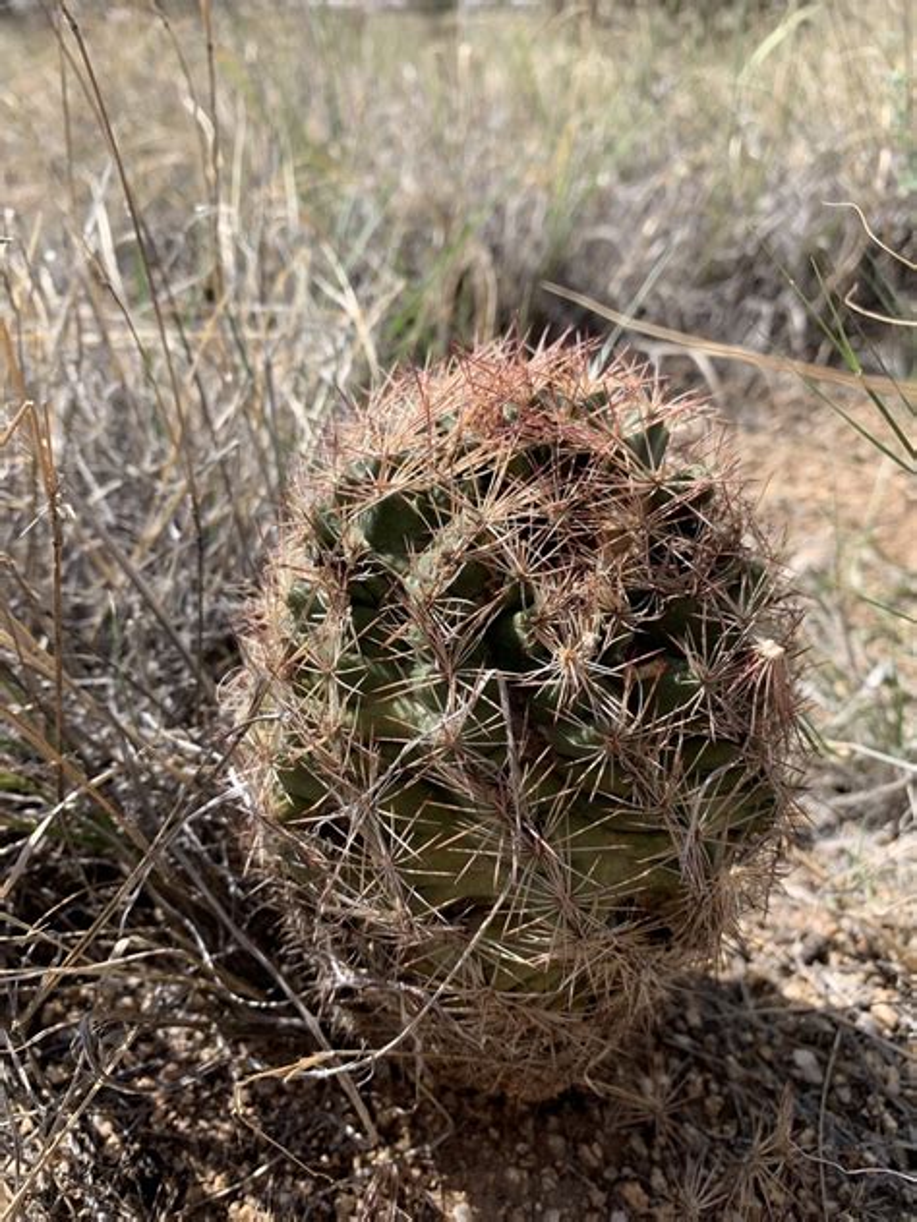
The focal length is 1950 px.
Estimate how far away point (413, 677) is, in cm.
32.9
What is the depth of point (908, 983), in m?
0.43
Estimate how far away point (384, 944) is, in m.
0.35
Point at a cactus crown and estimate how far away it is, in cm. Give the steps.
Position in the image: (519, 706)
Opposite edges: (502, 1083), (536, 352)
Size in pixels = sqrt((536 - 502)^2 + (1083 - 352)^2) = 732 px
Actual size ≈ 12.5 cm
Distance = focal length * actual size / size in pixels = 1950 * 12.5 / 732 = 33.3 cm
